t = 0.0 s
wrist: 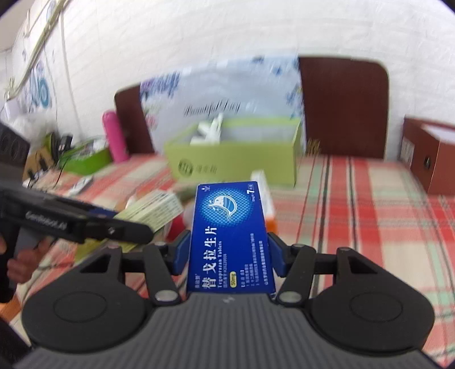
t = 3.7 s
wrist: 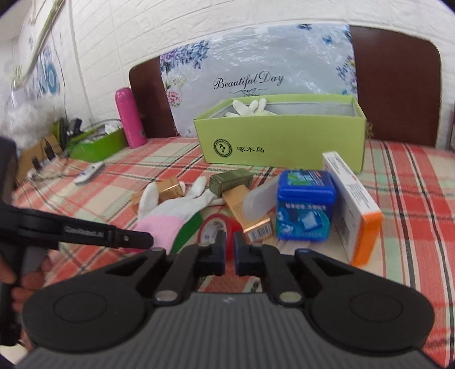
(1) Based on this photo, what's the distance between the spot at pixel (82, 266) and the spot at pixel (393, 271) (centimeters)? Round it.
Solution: approx 36 cm
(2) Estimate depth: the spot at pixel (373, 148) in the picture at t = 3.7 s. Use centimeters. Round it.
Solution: About 33 cm.
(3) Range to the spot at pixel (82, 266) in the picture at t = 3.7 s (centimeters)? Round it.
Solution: 22 cm or so.
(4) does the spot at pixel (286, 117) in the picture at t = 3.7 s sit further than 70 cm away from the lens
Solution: no
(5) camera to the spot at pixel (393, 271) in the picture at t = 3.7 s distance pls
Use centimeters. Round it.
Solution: 14 cm.
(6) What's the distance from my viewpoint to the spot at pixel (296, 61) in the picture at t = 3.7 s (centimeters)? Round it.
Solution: Roughly 36 cm.
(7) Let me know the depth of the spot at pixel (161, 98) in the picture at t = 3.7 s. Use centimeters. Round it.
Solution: The spot at pixel (161, 98) in the picture at t = 3.7 s sits about 57 cm away.
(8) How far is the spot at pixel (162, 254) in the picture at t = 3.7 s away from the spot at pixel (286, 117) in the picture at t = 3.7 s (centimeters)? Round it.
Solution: About 25 cm.
